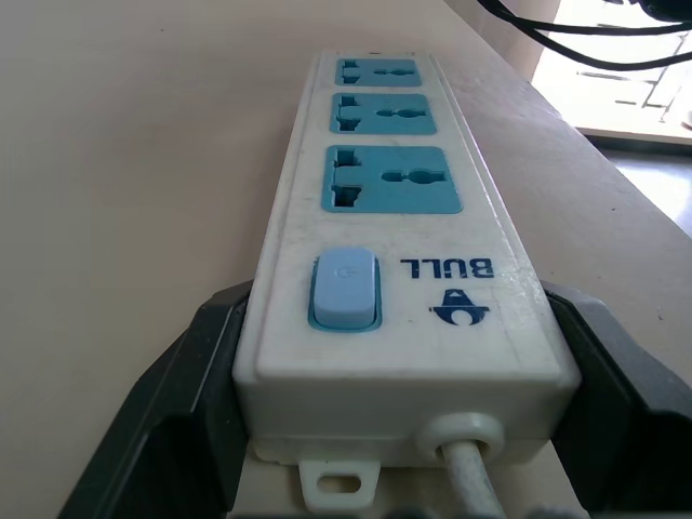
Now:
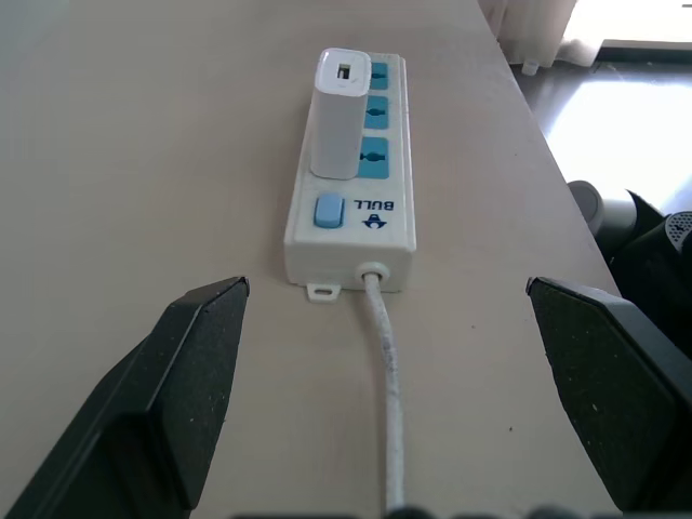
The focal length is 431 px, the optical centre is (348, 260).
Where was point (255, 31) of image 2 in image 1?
[212, 45]
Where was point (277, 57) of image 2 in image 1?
[239, 72]
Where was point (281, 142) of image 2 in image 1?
[240, 171]
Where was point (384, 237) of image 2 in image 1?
[494, 349]
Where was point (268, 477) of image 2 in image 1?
out of view
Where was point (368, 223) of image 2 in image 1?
[444, 312]
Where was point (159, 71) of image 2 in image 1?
[59, 74]
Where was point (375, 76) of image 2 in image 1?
[398, 73]
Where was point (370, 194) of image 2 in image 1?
[433, 244]
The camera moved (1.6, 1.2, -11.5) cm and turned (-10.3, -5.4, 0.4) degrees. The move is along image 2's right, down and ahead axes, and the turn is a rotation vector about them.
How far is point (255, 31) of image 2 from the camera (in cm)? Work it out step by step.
Match in image 1: (212, 45)
Lens distortion: small
With the camera's turn undone = (212, 45) rotated by (10.3, 5.4, -0.4) degrees = (241, -54)
Disparity in y = -54 - 31 = -85 px
Pixels from centre = -54 - 260 = -314 px
Depth = (focal length × move down - pixels from centre × move ahead) / disparity = (431 × 1.2 - (-314) × (-11.5)) / (-85) = (517.2 - 3611) / (-85) = -3093.8 / (-85) = 36.4 cm
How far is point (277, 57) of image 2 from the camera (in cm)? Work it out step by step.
Match in image 1: (239, 72)
Lens distortion: small
With the camera's turn undone = (239, 72) rotated by (10.3, 5.4, -0.4) degrees = (271, -23)
Disparity in y = -23 - 57 = -80 px
Pixels from centre = -23 - 260 = -283 px
Depth = (focal length × move down - pixels from centre × move ahead) / disparity = (431 × 1.2 - (-283) × (-11.5)) / (-80) = (517.2 - 3254.5) / (-80) = -2737.3 / (-80) = 34.2 cm
